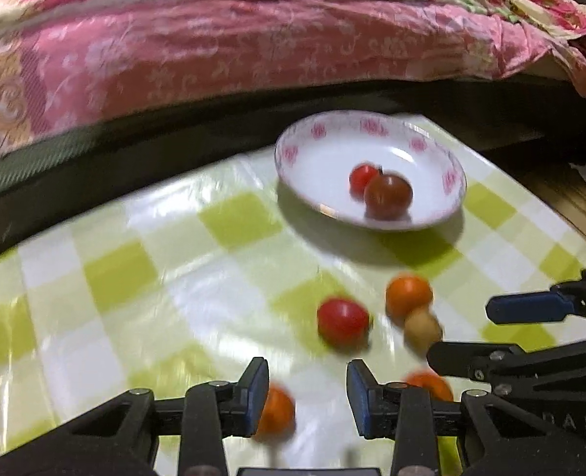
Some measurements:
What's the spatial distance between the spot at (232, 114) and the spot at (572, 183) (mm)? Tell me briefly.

Close to 1165 mm.

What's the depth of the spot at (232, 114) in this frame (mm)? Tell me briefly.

Depth: 348 mm.

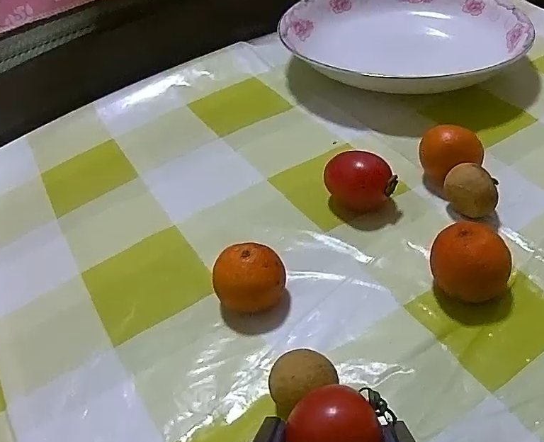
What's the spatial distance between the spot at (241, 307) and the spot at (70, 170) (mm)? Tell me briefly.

Close to 182 mm.

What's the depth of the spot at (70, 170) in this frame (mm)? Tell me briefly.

Depth: 329 mm.

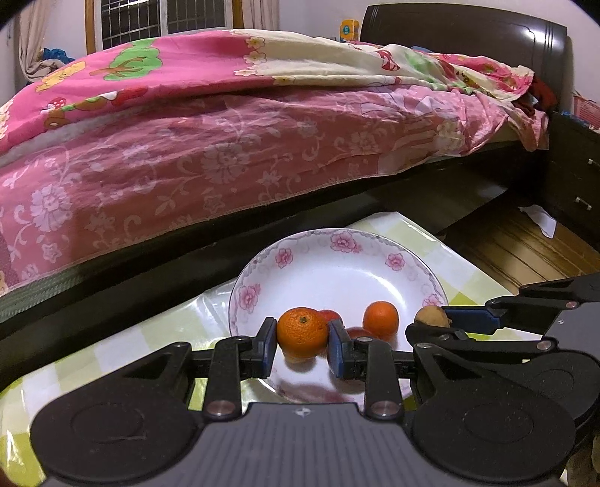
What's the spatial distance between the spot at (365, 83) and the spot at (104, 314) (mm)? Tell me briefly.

Close to 396 mm.

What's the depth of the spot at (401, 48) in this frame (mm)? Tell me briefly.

Depth: 437 mm.

